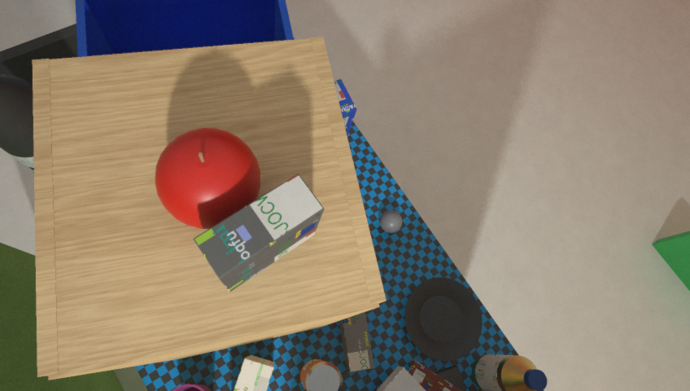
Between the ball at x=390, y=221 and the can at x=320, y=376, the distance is 30.8 centimetres.
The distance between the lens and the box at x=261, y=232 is 27.9 centimetres.
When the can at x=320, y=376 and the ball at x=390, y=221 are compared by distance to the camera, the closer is the can.
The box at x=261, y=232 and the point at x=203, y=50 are 21.1 centimetres apart.
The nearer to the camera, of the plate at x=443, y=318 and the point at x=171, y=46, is the point at x=171, y=46.
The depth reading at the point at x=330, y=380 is 63.0 centimetres.
